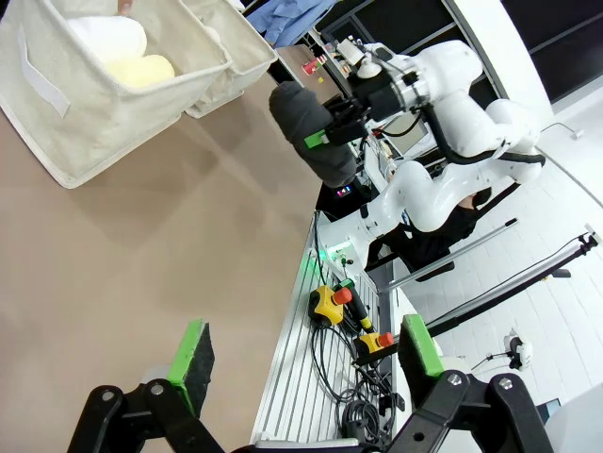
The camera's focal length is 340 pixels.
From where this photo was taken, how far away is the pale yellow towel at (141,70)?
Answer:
The pale yellow towel at (141,70) sits about 14.8 in away.
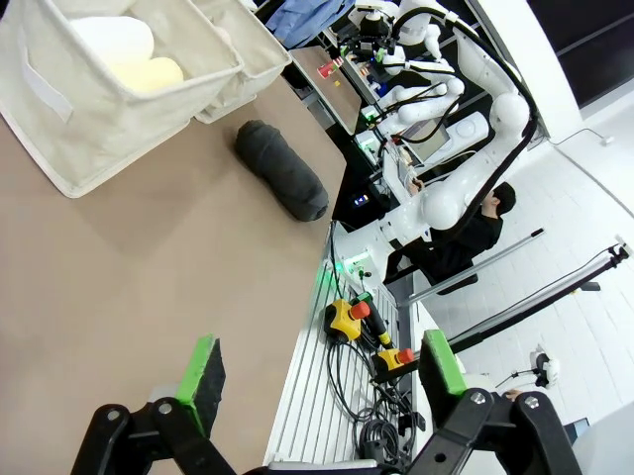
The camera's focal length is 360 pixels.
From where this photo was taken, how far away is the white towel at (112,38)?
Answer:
The white towel at (112,38) sits about 13.6 in away.
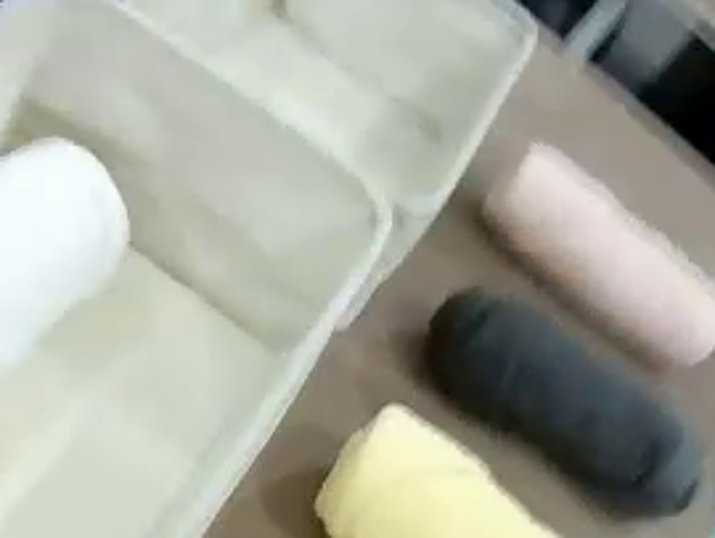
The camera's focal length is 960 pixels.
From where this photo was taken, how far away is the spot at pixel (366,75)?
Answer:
The spot at pixel (366,75) sits about 31.3 in away.
